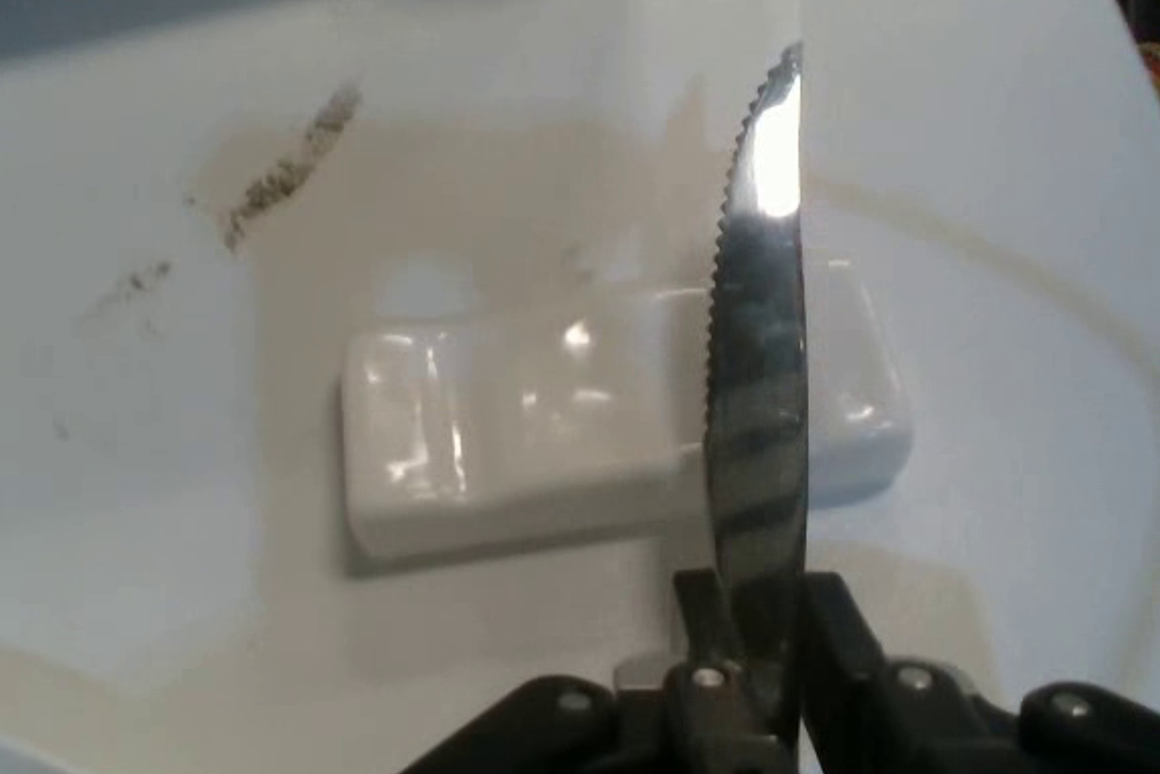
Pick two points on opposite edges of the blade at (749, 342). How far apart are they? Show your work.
Real size ≈ 1.4 cm
Endpoints: (708, 342), (805, 344)
Size in the image = √((805 − 708)² + (344 − 342)²) = 97 px
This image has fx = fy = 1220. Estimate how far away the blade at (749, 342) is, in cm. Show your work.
Depth = focal length × real size ÷ size in the image = 1220 × 1.4 ÷ 97 = 17.6 cm
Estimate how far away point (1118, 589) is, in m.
0.233
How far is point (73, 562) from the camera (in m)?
0.240
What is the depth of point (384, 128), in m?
0.273
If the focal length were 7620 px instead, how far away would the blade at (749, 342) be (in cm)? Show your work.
Depth = focal length × real size ÷ size in the image = 7620 × 1.4 ÷ 97 = 110.0 cm
